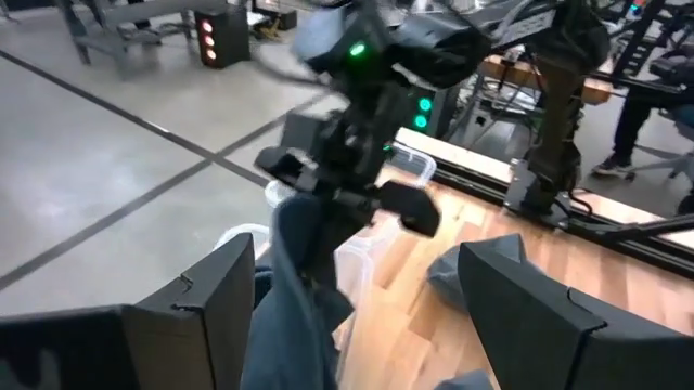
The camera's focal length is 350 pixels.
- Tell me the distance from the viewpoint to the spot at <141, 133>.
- About 2.388m
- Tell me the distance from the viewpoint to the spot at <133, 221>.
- About 1.770m
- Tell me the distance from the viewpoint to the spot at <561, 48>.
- About 0.438m
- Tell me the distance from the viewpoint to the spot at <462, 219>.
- About 0.725m
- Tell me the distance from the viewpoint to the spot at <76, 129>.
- About 2.370m
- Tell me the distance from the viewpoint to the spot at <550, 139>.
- About 0.607m
